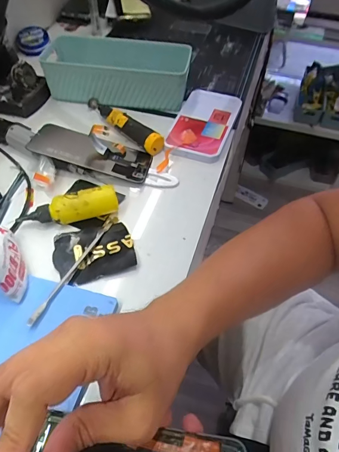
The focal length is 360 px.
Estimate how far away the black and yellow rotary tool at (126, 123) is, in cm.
56.9
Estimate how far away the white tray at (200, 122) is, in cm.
58.1
